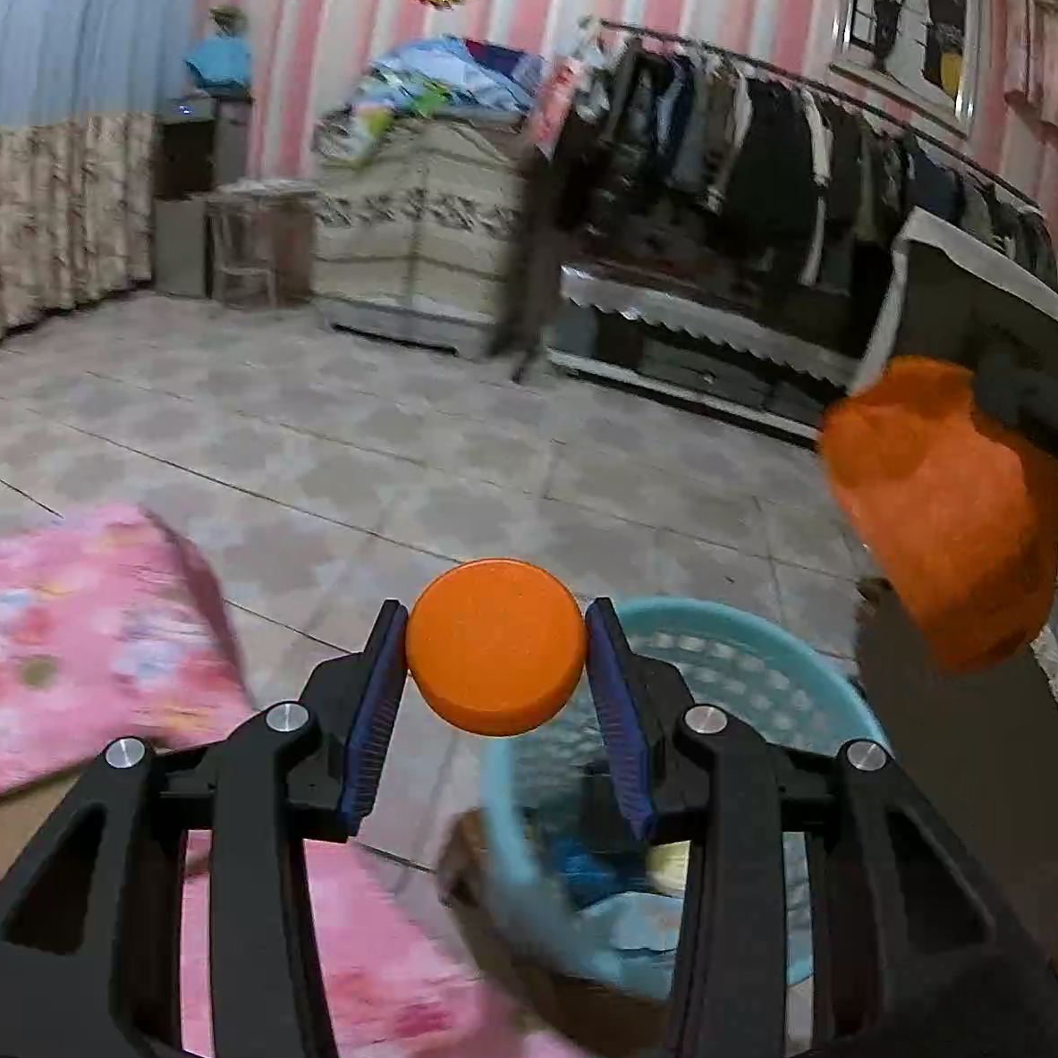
Q1. Which direction, left or right, would a camera pan that heads away from the clothes rack at pixel (808, 144)?
A1. left

Q2. Tapping the clothes rack at pixel (808, 144) on its right edge sends it which way, toward the centre or away from the centre of the image?
A2. toward the centre

